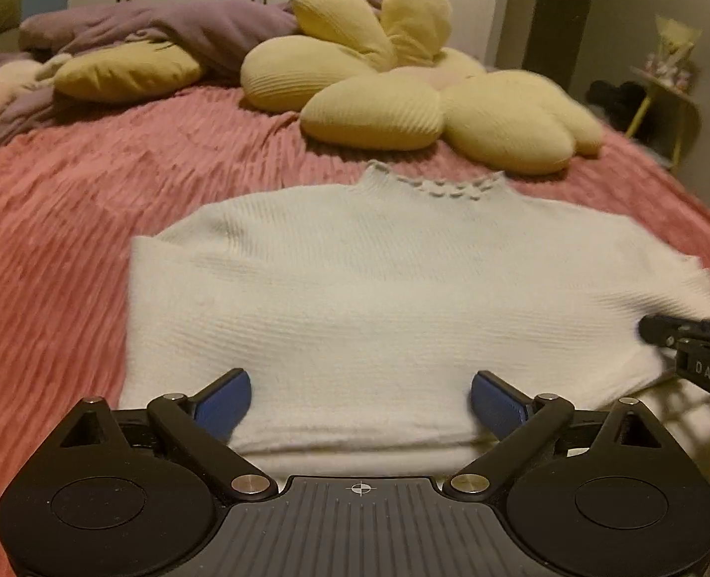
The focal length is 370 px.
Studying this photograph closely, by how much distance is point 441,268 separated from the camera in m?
0.218

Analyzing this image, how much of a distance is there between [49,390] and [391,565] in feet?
0.650

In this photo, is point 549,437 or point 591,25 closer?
point 549,437

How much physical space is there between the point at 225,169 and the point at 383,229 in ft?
0.534

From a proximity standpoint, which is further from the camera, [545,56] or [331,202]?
[545,56]

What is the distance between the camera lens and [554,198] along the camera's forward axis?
0.314 metres

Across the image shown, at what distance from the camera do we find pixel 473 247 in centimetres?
23.7

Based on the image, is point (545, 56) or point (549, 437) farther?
point (545, 56)

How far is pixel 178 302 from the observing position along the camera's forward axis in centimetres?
17.6

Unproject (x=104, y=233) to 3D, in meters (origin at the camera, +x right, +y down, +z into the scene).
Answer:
(-0.192, -0.042, 0.236)

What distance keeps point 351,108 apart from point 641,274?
0.295 meters

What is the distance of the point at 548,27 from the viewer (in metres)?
2.426

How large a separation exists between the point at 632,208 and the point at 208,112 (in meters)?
0.529

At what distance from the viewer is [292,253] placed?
0.212m

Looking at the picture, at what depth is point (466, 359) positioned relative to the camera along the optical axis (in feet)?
0.558

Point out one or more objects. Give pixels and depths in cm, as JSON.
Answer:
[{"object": "pink bedspread", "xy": [51, 215], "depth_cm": 24.5}, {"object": "yellow pillow", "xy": [124, 72], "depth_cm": 42.5}, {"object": "white ribbed knit sweater", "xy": [384, 281], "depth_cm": 20.5}, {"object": "purple duvet", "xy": [170, 26], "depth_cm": 47.4}]

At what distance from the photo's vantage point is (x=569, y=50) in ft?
7.305

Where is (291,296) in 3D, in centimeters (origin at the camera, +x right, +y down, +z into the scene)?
(-3.2, 0.4, 18.9)
